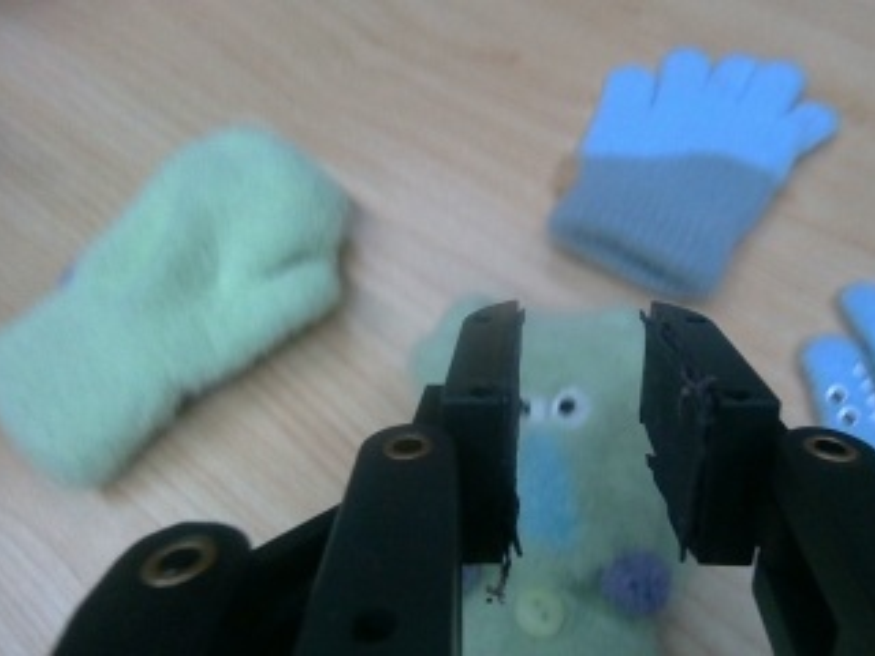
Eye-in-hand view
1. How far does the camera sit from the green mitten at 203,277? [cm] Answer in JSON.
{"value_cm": 17.2}
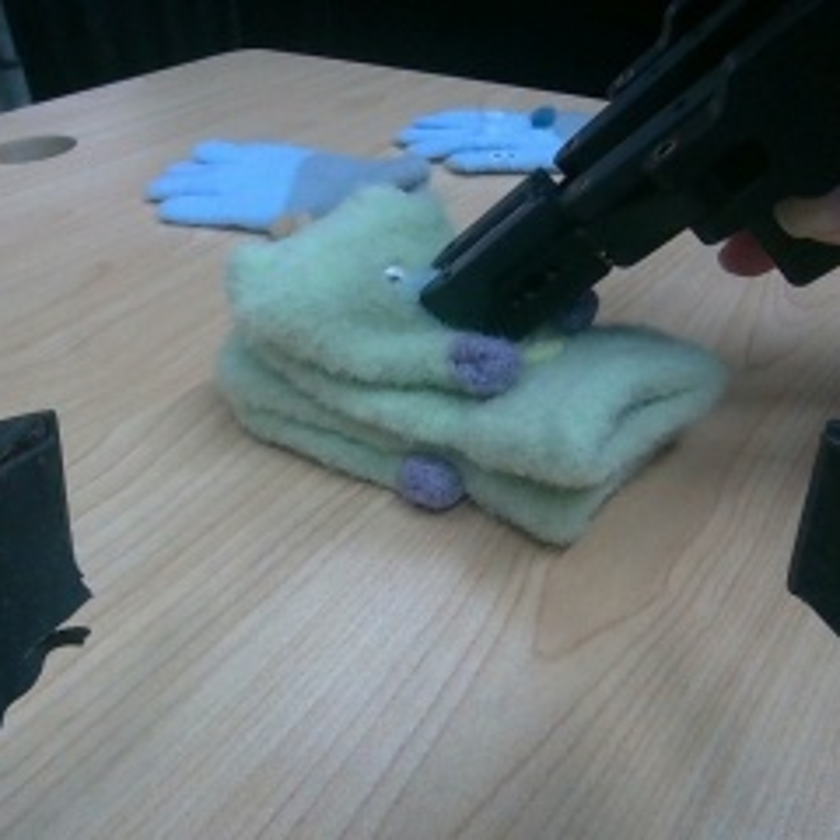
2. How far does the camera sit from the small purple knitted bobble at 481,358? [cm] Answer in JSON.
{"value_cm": 16.6}
